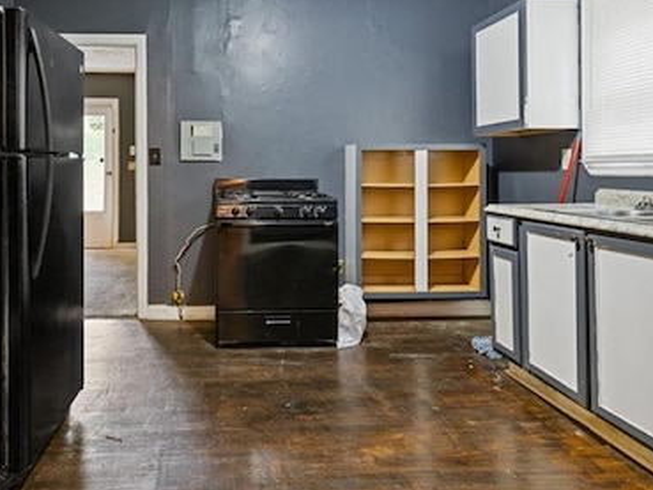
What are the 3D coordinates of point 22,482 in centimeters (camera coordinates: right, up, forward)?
(-102, -80, 199)

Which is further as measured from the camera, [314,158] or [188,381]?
[314,158]

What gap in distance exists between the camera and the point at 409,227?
4749 millimetres

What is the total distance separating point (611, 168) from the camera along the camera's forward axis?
11.1 feet

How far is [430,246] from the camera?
15.6ft

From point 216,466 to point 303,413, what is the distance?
625 mm

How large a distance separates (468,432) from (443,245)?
89.6 inches

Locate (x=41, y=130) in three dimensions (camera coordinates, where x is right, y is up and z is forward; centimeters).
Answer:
(-99, 40, 201)

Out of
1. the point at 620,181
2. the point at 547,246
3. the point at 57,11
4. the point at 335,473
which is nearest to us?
the point at 335,473

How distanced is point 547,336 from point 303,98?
247 cm

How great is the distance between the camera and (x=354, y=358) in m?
3.66

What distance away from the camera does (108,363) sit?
337 centimetres

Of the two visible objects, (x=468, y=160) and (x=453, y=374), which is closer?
(x=453, y=374)

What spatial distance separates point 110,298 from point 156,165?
4.51 feet

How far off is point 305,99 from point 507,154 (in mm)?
1477

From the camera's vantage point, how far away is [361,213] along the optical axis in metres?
4.47

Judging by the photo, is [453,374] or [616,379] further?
[453,374]

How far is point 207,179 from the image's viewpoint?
4.44 m

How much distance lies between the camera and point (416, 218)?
439cm

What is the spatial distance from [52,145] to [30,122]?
8.0 inches

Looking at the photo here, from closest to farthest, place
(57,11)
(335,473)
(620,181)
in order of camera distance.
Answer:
(335,473), (620,181), (57,11)

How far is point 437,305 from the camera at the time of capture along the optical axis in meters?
4.55

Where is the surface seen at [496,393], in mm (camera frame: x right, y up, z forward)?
(785, -697, 3140)
